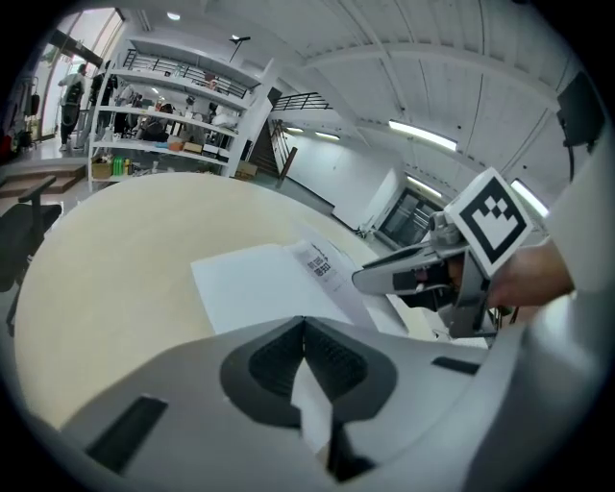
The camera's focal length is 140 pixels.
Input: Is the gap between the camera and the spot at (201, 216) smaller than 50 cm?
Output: yes
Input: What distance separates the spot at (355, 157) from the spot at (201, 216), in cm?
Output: 533.3 cm
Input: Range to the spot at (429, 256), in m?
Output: 0.112 m
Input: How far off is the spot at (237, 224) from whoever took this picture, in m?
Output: 0.318 m
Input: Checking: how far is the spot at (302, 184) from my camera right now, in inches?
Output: 231.2 in
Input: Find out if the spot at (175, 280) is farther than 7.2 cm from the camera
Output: yes
